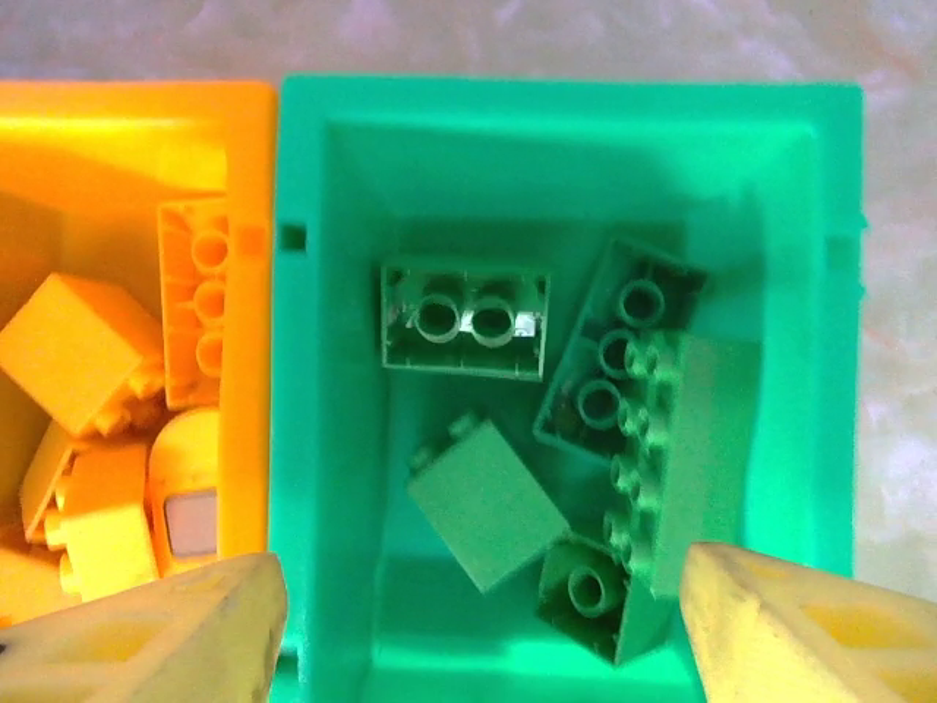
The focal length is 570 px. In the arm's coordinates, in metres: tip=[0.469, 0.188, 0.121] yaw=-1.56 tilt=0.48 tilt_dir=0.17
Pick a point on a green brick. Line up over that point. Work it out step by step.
Green brick: at (473, 489)
Where the gripper would land: (501, 491)
Error right in the picture ≈ -0.008 m
Error up in the picture ≈ 0.000 m
Picture right, in the arm's axes = (cos(yaw), sin(yaw)) = (cos(-1.56), sin(-1.56)) = (0.011, -1.000)
Picture up, in the arm's axes = (-sin(yaw), cos(yaw)) = (1.000, 0.011)
Move = error right * picture right + error up * picture up = -0.008 * (0.011, -1.000) + 0.000 * (1.000, 0.011) = (0.000, 0.008) m
Goal = tip + move = (0.469, 0.188) + (0.000, 0.008) = (0.469, 0.196) m
Distance to move = sqrt(0.000^2 + 0.008^2) = 0.008 m
Lined up before moving (within 0.02 m)? 0.008 < 0.02, so yes
